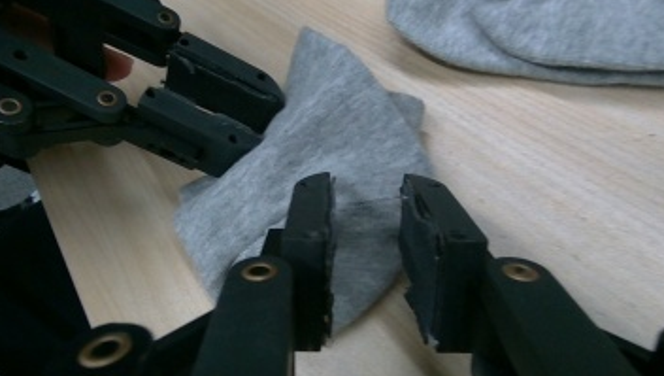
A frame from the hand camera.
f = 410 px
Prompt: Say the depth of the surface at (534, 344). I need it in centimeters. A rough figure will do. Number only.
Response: 5

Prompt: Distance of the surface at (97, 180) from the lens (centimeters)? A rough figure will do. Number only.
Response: 18

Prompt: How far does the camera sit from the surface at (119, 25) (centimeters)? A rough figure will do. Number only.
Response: 14

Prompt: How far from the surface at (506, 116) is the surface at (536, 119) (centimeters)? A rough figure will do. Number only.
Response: 1

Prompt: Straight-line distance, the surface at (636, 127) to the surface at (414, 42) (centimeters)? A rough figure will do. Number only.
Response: 7

